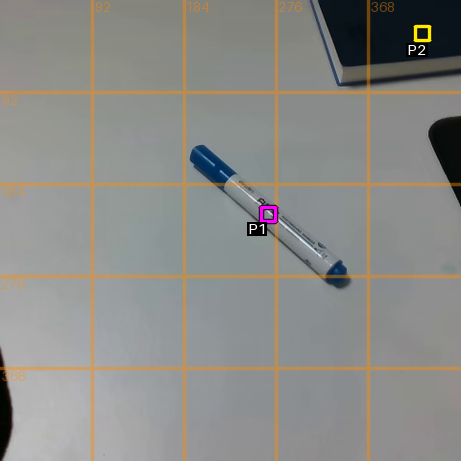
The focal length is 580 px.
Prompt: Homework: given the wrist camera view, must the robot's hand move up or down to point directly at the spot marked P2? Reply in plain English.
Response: Pointing the TCP at the spot marked P2 means moving it in the image up.

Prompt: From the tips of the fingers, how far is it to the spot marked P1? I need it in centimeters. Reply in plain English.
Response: The spot marked P1 sits 26.4 centimeters from the gripper's fingertips.

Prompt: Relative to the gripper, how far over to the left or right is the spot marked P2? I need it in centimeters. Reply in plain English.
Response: Lining my fingers up with the spot marked P2 takes a sideways move of 16.0 centimeters to the right.

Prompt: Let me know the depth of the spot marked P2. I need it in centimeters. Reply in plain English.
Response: In camera coordinates, the spot marked P2 has a depth of 48.3 centimeters.

